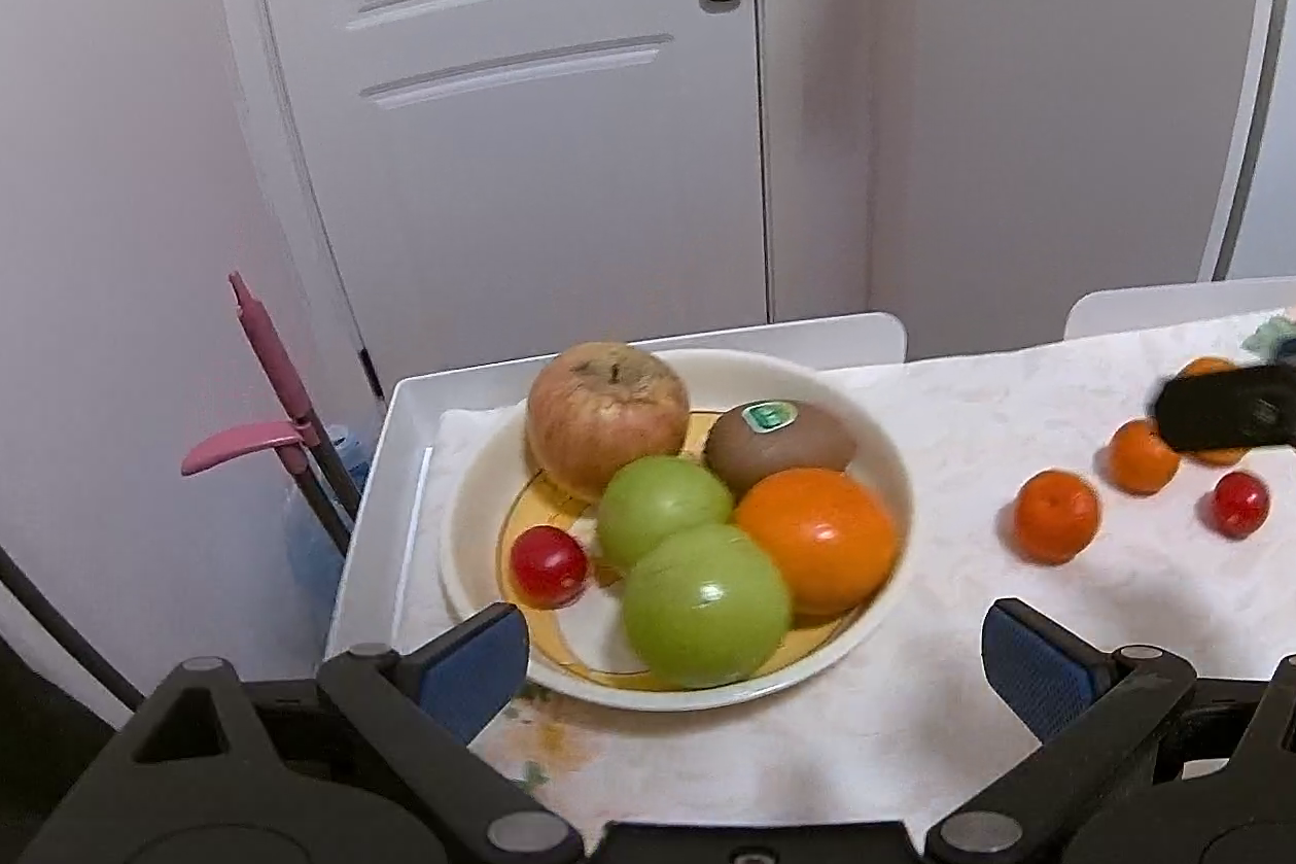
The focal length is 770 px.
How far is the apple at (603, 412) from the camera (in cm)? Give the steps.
Physical span ≈ 7.2 cm
Edge pixels: (528, 457), (674, 371)
Span in pixels = √((674 − 528)² + (457 − 371)²) = 169 px
Distance from the camera = focal length × physical span / span in pixels = 770 × 7.2 / 169 = 32.8 cm
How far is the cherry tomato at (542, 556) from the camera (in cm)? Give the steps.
Physical span ≈ 3.4 cm
Edge pixels: (528, 528), (568, 605)
Span in pixels = √((568 − 528)² + (605 − 528)²) = 87 px
Distance from the camera = focal length × physical span / span in pixels = 770 × 3.4 / 87 = 30.1 cm
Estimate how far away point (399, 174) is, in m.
1.099
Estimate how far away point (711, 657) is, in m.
0.233
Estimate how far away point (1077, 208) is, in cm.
68.1
